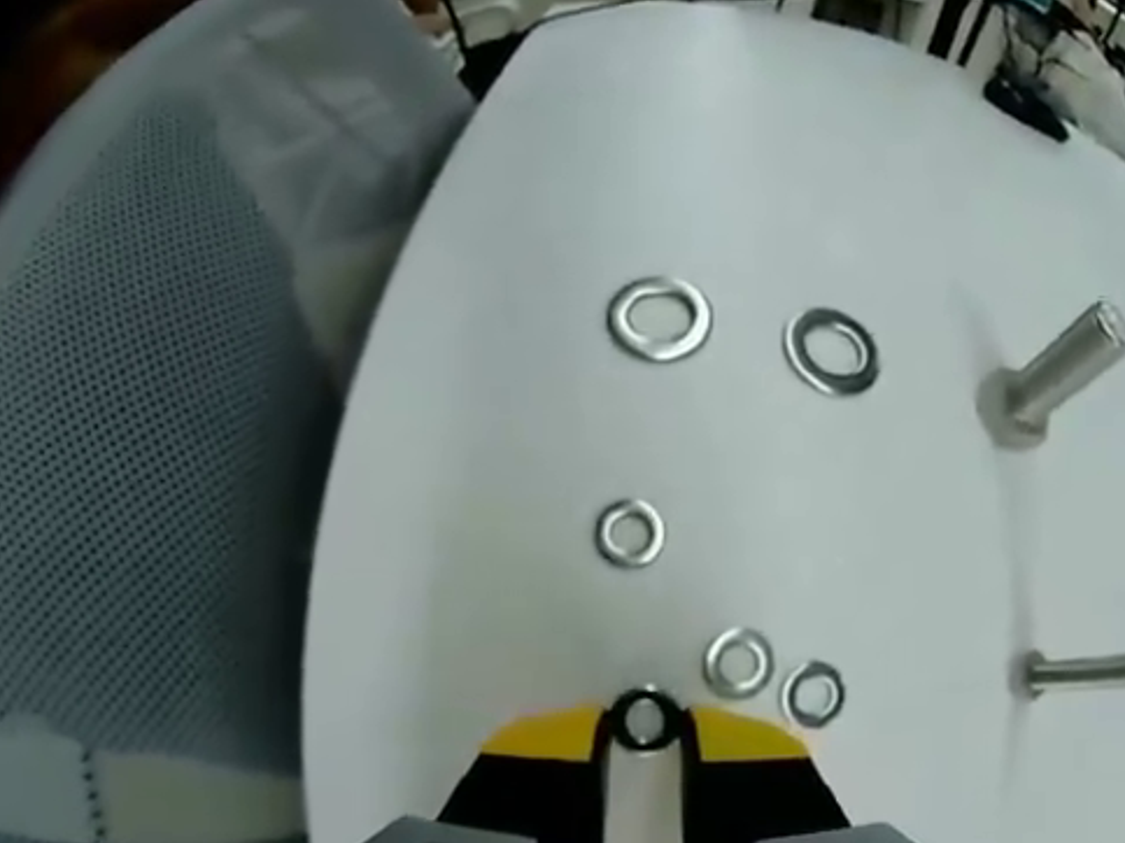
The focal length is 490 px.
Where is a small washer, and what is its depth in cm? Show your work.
Pixel: (662, 350)
Edge pixels: (609, 320), (711, 320)
Size in pixels = 711 − 609 = 102 px
True size ≈ 3.6 cm
Depth = focal length × true size ÷ size in pixels = 490 × 3.6 ÷ 102 = 17.3 cm
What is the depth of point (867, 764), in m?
0.117
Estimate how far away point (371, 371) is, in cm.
16.1
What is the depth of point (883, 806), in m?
0.112
